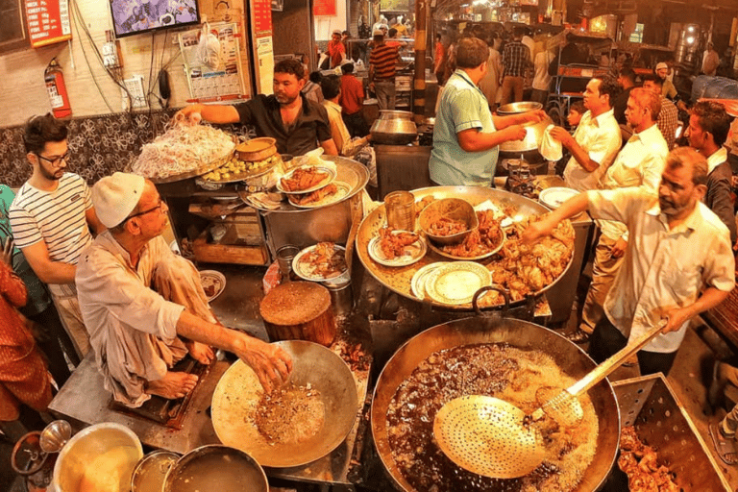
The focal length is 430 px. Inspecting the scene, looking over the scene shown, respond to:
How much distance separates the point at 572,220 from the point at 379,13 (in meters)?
31.5

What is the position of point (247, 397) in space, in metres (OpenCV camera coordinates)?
(-0.72, 0.89, 2.53)

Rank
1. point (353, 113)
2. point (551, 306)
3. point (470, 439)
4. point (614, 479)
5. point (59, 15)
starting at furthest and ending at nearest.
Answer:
point (353, 113) → point (59, 15) → point (551, 306) → point (614, 479) → point (470, 439)

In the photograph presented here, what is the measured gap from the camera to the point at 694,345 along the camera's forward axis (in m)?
4.41

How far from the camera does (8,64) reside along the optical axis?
7199 mm

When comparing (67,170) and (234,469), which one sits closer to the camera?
(234,469)

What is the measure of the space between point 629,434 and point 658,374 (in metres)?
0.45

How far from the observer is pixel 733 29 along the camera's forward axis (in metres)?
12.8

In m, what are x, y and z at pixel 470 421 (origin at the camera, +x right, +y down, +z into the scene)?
(0.51, 0.88, 2.16)

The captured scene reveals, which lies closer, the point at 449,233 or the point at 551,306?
the point at 449,233

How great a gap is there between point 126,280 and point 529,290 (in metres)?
2.35

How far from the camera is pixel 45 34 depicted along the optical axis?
632 centimetres

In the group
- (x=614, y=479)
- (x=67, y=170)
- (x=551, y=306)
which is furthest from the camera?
(x=67, y=170)

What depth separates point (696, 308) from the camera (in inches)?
110

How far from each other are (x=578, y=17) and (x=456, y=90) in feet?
69.1

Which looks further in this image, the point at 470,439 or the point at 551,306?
the point at 551,306

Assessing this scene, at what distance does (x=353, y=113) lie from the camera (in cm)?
982

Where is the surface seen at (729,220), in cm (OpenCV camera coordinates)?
(318, -22, 377)

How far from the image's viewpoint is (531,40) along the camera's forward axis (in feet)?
44.1

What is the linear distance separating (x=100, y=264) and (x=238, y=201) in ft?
5.50

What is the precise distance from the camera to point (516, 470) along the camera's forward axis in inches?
76.5

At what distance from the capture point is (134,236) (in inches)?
96.4

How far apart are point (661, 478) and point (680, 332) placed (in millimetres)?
1247
